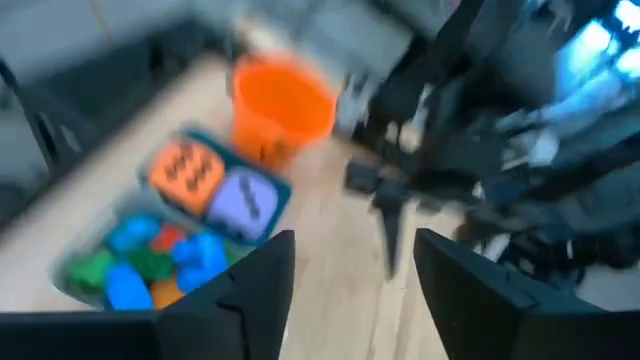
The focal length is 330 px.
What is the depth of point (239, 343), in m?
0.058
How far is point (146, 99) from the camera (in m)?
0.519
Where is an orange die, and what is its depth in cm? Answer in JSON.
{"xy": [187, 166], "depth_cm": 42.1}
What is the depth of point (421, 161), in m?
0.279
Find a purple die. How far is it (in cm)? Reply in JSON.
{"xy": [243, 205], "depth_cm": 43.0}
